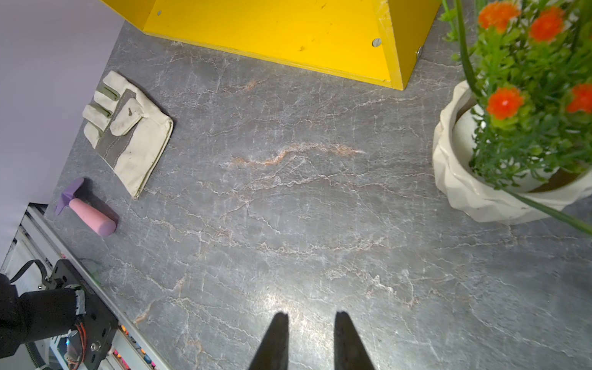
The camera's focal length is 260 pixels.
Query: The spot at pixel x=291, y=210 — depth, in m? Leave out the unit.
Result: 0.281
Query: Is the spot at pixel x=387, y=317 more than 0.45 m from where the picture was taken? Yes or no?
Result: No.
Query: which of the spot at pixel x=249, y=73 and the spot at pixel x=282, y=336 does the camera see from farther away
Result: spot at pixel x=249, y=73
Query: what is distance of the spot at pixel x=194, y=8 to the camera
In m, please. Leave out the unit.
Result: 0.420
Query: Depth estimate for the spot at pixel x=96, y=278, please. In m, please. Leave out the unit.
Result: 0.417
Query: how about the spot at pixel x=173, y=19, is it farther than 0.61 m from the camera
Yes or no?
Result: No.
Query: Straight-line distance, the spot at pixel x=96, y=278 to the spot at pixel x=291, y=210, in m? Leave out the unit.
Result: 0.353
